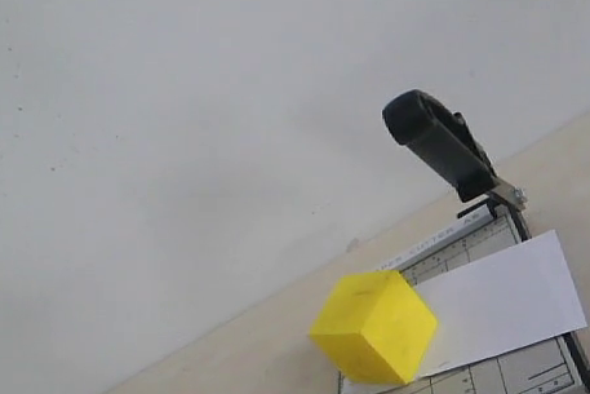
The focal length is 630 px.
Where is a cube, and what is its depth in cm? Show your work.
Position in the image: (376, 327)
Opposite edges: (334, 286), (416, 368)
Apparent size = √((416 - 334)² + (368 - 286)²) = 116 px
Actual size ≈ 8.9 cm
Distance = focal length · actual size / apparent size = 630 · 8.9 / 116 = 48.3 cm
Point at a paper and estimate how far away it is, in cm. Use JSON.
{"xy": [510, 300], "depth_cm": 45.4}
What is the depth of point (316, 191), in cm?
70.9
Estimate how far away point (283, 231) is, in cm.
74.2
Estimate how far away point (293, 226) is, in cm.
73.7
